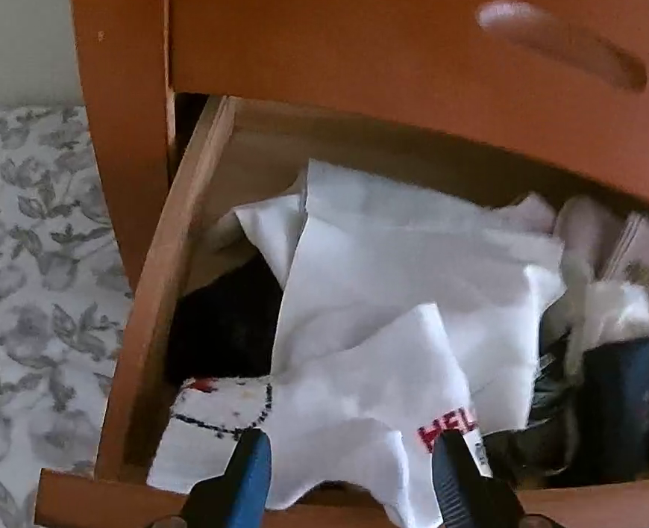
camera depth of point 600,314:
22.9 cm
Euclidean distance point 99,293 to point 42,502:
36.8 cm
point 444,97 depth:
21.6 cm
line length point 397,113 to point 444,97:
2.6 cm
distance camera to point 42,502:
10.4 cm
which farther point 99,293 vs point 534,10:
point 99,293
